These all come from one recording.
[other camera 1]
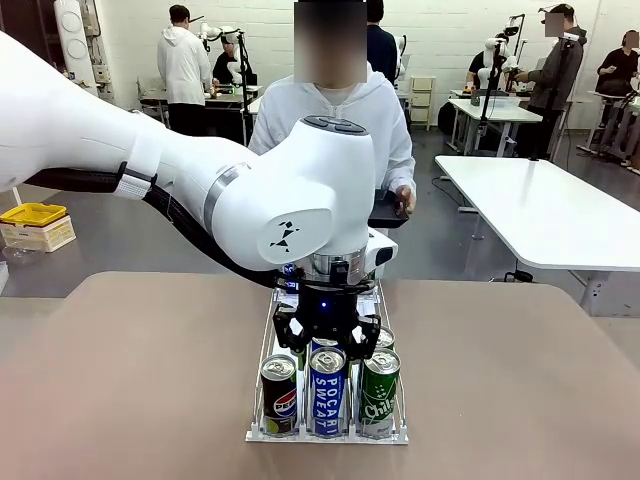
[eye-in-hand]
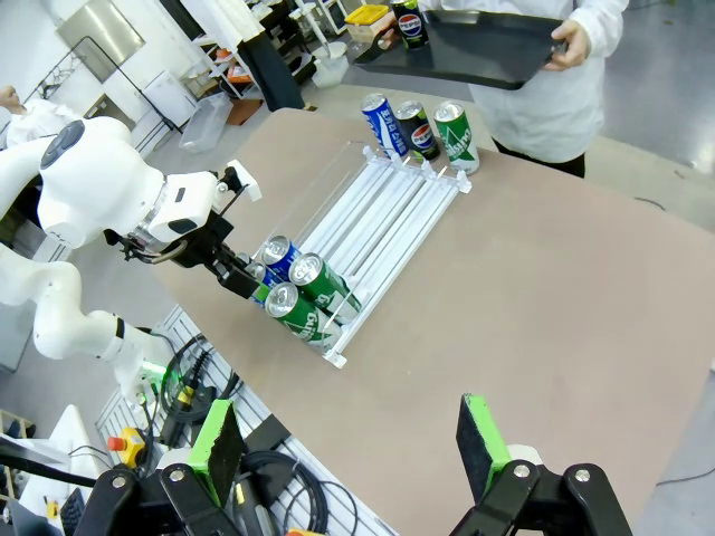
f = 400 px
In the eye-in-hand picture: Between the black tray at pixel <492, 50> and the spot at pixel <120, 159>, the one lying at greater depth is the black tray at pixel <492, 50>.
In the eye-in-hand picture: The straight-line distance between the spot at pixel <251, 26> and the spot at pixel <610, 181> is 2.036 metres.
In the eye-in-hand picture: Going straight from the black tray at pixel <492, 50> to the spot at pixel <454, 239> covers 0.320 metres.
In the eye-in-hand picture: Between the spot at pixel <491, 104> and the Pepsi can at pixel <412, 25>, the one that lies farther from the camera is the spot at pixel <491, 104>.
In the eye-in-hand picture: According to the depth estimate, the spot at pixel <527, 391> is 0.476 metres from the camera.
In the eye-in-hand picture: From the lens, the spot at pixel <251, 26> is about 1.944 metres away.
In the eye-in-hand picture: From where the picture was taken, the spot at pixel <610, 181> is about 1.524 metres away.
